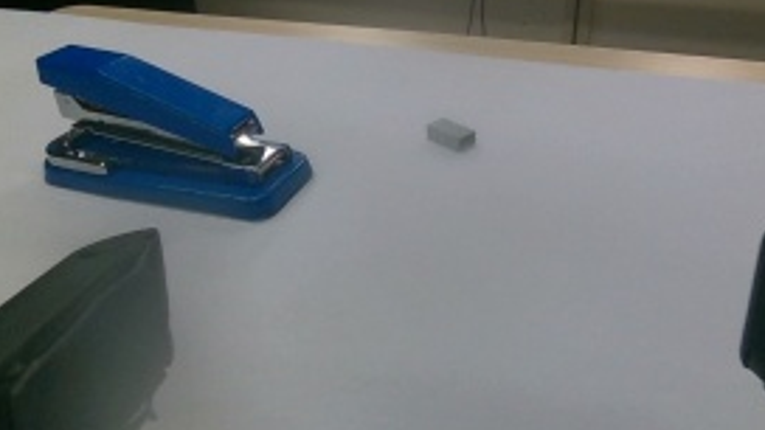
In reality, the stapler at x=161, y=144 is 57 millimeters wide.
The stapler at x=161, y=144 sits 285 millimeters from the camera.
